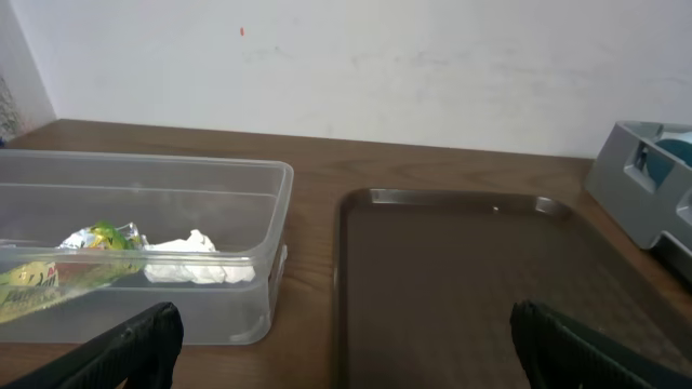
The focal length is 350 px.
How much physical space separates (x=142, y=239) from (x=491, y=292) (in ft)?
1.073

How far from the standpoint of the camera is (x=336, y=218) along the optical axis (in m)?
0.407

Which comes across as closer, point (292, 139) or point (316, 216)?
point (316, 216)

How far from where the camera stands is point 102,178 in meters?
0.320

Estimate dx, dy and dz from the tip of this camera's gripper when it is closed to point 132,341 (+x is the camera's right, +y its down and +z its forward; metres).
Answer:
(-0.045, -0.002, -0.021)

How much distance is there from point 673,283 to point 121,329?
0.477 m

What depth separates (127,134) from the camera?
588 mm

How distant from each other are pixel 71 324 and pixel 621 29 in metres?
0.727

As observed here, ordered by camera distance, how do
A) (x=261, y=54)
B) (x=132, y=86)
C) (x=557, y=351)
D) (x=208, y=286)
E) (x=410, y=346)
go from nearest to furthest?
(x=557, y=351)
(x=208, y=286)
(x=410, y=346)
(x=261, y=54)
(x=132, y=86)

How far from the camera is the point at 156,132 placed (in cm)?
60.3

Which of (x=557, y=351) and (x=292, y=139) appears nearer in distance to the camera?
(x=557, y=351)

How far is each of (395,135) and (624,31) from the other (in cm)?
36.3

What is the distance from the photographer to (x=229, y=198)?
33.0 centimetres

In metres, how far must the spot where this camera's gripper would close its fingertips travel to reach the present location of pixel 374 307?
0.223

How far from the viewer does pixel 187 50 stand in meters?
0.558

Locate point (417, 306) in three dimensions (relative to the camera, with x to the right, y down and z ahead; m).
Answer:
(0.061, 0.098, 0.310)

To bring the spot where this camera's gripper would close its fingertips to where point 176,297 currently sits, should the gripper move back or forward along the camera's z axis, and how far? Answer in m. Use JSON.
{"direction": "forward", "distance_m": 0.138}

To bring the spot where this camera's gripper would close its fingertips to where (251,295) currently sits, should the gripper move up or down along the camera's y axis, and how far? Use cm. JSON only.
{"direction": "down", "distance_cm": 3.5}

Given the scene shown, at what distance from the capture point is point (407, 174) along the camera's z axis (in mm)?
522

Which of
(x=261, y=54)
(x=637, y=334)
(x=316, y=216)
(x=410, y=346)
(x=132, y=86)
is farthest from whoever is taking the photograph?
(x=132, y=86)

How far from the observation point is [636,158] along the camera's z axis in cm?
42.6

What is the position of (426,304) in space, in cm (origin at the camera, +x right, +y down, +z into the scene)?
(7.0, 9.7, 31.3)

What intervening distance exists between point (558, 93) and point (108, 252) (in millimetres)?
622

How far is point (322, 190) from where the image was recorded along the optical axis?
1.540 ft

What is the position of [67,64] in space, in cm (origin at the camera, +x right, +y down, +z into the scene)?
(-47.1, -21.9, 58.2)

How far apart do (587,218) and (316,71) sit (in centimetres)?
44.1

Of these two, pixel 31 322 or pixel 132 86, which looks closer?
pixel 31 322
